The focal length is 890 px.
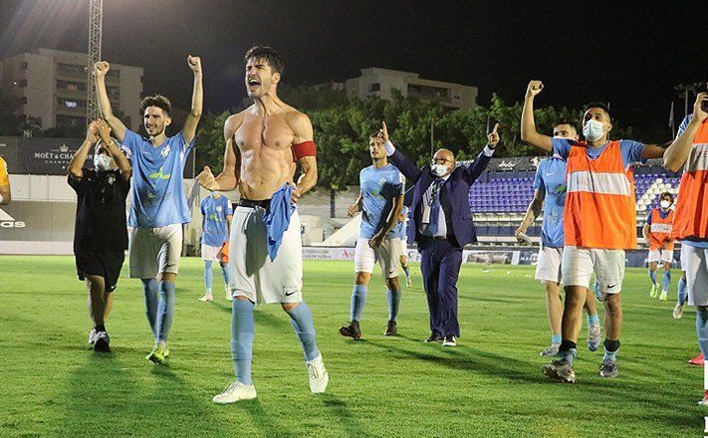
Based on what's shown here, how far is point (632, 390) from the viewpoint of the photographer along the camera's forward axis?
683 cm

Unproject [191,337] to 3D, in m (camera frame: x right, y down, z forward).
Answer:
(-1.87, 1.37, 10.30)

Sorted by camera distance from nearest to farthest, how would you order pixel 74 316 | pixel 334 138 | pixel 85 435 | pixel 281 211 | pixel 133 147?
1. pixel 85 435
2. pixel 281 211
3. pixel 133 147
4. pixel 74 316
5. pixel 334 138

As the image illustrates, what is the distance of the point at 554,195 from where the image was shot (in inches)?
365

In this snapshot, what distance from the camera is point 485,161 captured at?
9549mm

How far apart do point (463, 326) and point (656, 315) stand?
396cm

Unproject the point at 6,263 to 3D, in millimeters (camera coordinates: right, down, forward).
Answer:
(-13379, 1707, 34692)

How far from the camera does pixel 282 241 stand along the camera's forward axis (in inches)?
244

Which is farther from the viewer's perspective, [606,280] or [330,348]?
[330,348]

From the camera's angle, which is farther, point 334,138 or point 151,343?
point 334,138

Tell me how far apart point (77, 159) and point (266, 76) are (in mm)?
3179

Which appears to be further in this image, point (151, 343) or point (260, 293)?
point (151, 343)

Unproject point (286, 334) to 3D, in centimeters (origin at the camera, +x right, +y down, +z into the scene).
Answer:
(-81, 139, 1068)

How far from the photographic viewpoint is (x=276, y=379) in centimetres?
718

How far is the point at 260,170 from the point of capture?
20.8ft

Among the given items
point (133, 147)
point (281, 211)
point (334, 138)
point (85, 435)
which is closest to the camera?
point (85, 435)

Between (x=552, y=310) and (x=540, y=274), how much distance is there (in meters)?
0.44

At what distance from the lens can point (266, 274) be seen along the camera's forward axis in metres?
6.24

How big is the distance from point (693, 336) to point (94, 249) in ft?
23.8

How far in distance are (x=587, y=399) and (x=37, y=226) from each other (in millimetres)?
53160

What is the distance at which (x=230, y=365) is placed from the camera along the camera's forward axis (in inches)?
316

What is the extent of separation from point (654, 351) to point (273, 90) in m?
5.36

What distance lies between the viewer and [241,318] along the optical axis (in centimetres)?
628
